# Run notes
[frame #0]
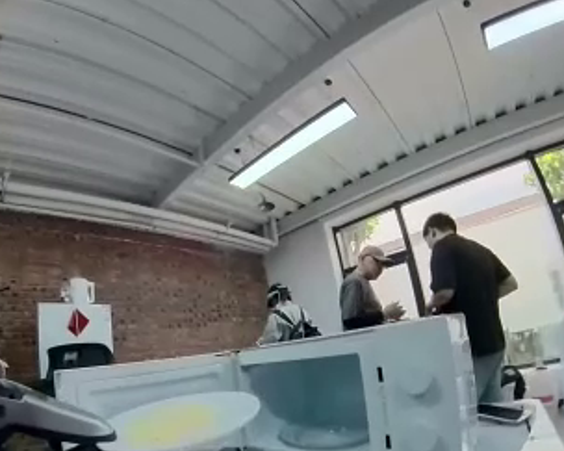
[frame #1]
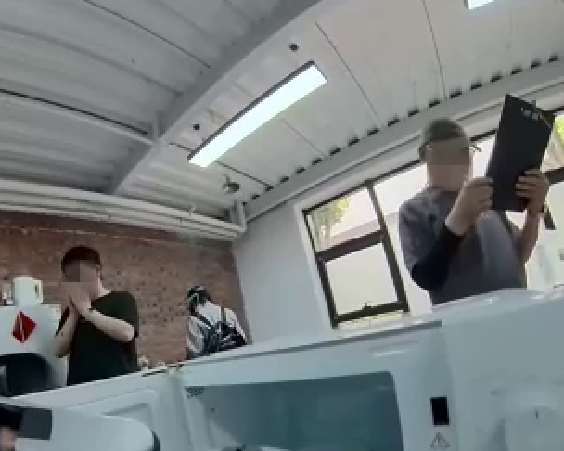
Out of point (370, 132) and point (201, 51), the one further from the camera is point (370, 132).
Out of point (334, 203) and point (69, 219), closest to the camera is point (69, 219).
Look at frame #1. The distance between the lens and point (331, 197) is 3.19 m.
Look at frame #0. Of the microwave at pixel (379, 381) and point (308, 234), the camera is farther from point (308, 234).
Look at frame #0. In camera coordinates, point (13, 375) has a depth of 1.23 m.
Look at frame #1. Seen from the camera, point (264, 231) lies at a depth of 3.35 m.
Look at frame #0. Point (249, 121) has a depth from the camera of 1.95 m.
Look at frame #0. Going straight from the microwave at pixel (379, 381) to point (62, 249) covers 2.53 m.
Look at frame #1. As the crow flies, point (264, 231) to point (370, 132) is 1.54 m.
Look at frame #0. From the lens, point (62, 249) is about 1.93 m away.
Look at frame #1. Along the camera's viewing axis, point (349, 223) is 3.04 m out.
